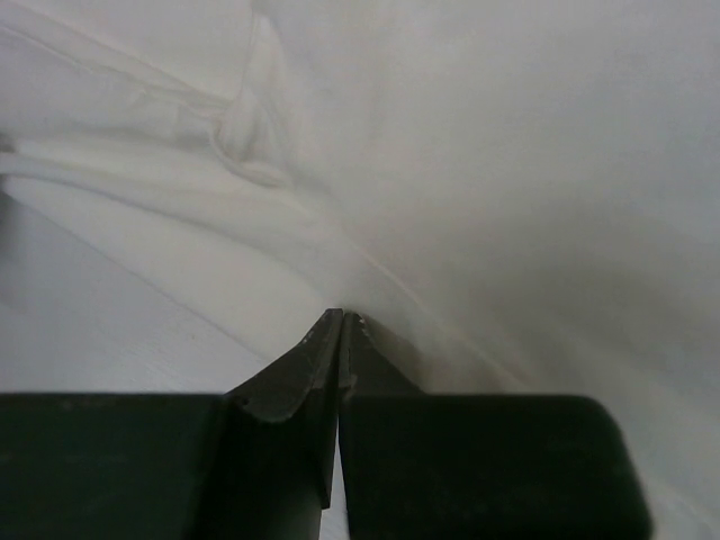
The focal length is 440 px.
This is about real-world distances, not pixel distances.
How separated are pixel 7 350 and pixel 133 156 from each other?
0.17m

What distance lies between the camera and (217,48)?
0.15 m

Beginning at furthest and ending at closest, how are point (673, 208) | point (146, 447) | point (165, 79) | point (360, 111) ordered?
point (165, 79) → point (360, 111) → point (673, 208) → point (146, 447)

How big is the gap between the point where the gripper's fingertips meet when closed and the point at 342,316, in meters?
0.006

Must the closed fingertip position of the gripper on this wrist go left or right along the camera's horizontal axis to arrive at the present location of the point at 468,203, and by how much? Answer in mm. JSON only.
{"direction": "right", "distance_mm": 36}

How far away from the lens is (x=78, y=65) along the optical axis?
0.17 m

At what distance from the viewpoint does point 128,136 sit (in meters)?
0.17

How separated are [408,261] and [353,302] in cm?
2.5

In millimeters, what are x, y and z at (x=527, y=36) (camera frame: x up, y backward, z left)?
(60, -108, -41)

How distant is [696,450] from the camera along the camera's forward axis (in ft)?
0.38

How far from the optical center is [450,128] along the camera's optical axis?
12.0cm

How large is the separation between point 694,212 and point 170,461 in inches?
4.72

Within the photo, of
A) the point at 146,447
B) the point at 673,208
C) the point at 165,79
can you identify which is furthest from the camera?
the point at 165,79

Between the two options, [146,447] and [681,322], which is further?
[681,322]

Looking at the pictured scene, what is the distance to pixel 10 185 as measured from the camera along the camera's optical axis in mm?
215

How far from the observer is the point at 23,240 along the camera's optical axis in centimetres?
22.3

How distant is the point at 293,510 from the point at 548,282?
0.282ft

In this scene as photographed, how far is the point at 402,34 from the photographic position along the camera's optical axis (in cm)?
12.0

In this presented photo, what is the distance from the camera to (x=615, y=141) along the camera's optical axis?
0.346ft

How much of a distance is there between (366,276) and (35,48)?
0.17 metres

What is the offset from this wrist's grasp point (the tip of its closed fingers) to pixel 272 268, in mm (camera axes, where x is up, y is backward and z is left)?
(20, -10, 25)

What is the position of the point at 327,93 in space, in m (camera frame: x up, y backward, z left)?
(0.055, -0.132, 0.010)

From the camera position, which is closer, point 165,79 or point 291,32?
point 291,32

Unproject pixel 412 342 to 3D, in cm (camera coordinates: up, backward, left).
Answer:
(-2.1, -14.1, -1.7)

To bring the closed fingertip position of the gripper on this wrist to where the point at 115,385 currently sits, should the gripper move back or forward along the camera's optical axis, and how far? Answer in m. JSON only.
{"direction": "forward", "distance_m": 0.070}

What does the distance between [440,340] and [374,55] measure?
86mm

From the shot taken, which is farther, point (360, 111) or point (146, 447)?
point (360, 111)
